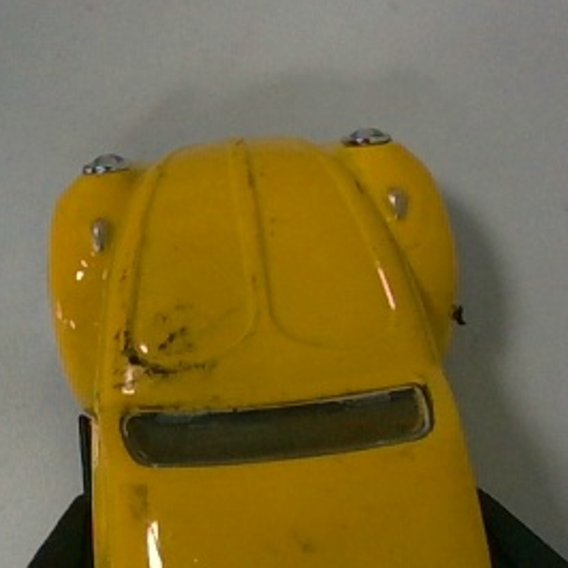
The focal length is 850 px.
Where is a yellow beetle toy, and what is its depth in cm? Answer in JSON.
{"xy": [270, 443], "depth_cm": 8.2}
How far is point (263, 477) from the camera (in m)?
0.079
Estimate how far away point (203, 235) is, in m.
0.091
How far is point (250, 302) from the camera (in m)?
0.088
